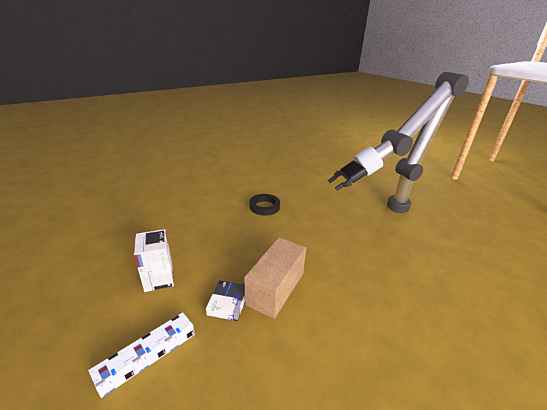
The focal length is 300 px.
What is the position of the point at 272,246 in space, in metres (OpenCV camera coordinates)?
(-0.003, 0.105, 0.768)

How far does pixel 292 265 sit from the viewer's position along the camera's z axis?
2.332ft

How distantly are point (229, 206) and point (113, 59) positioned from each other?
2.057m

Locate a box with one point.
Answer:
(154, 260)

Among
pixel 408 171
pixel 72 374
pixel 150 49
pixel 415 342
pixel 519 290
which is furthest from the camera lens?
pixel 150 49

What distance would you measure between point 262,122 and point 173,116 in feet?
1.978

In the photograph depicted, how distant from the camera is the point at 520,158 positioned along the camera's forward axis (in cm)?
158.7

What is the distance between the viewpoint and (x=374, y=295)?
2.504 ft

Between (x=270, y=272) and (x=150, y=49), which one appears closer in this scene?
(x=270, y=272)

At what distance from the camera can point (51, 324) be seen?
2.175 ft

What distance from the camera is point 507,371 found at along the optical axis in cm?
60.7

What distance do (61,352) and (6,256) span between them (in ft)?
1.370

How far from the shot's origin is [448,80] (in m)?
0.903

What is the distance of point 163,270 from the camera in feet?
2.399

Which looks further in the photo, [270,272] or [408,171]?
[408,171]

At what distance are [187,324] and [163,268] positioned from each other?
16.1 centimetres

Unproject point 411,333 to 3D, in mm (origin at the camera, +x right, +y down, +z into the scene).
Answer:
(309, 288, 673)

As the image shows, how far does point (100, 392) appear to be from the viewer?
1.751 ft
